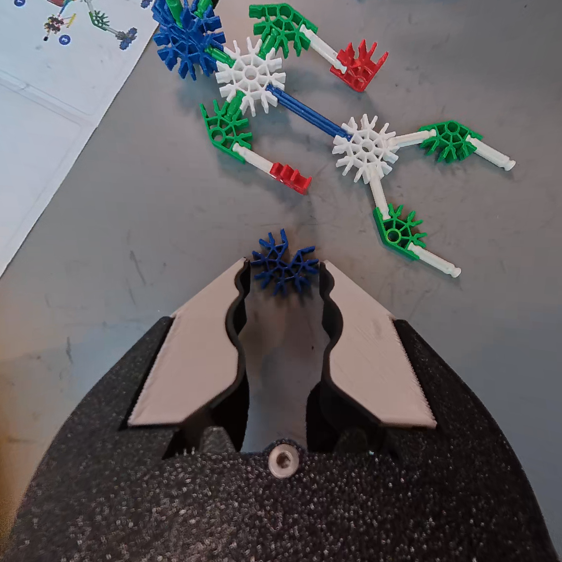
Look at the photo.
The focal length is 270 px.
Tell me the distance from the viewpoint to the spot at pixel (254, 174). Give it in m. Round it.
approx. 0.16 m

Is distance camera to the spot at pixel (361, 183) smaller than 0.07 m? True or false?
false

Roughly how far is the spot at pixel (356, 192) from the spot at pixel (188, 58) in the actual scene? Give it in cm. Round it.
approx. 12 cm

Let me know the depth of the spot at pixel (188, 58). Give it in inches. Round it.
approx. 6 in

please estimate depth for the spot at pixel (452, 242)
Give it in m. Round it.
approx. 0.16 m

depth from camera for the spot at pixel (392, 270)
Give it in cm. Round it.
approx. 15 cm

